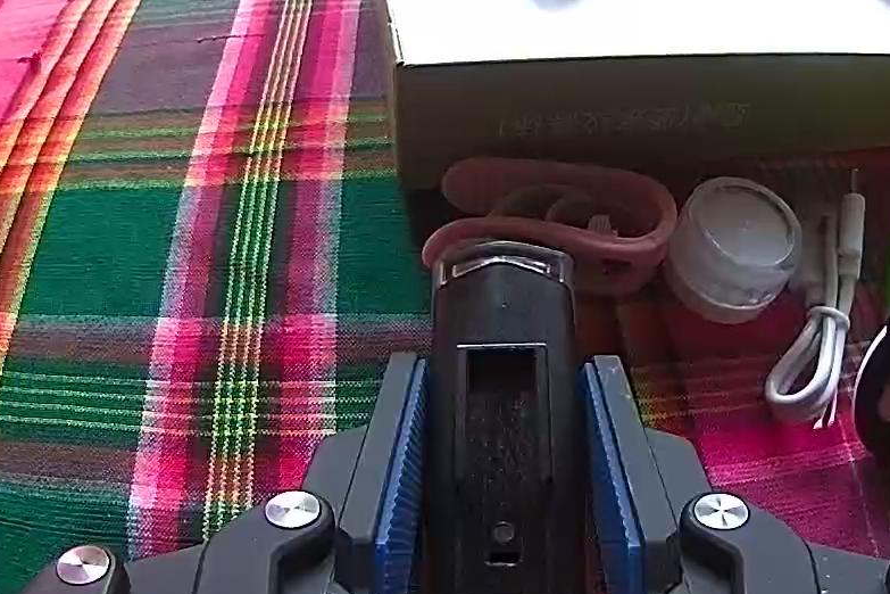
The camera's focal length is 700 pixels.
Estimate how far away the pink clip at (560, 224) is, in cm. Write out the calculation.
Real size ~ 4.5 cm
Edge pixels: (457, 208), (667, 241)
Size in pixels = sqrt((667 - 457)**2 + (241 - 208)**2) = 213 px
Distance = focal length * real size / size in pixels = 700 * 4.5 / 213 = 14.8 cm
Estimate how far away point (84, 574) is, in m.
0.06
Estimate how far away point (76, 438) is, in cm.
11.3
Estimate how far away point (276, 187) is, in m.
0.16
